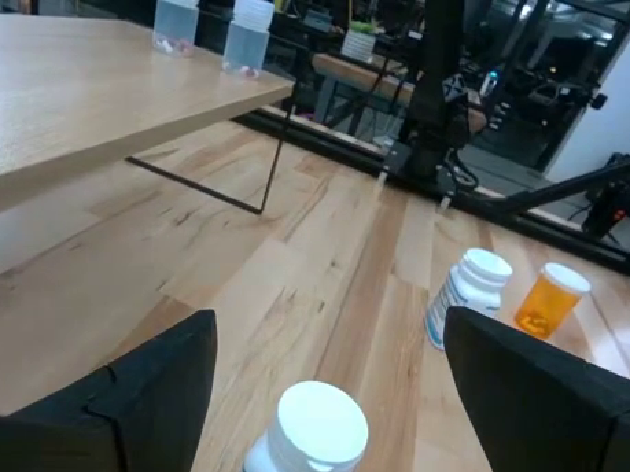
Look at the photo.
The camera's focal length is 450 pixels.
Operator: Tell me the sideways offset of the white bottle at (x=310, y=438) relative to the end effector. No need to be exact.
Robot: 2 mm to the left.
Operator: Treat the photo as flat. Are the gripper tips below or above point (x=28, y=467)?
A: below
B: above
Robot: B
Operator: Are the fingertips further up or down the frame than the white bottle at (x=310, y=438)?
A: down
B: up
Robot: B
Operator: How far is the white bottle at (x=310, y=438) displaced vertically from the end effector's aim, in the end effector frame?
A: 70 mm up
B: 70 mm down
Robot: B
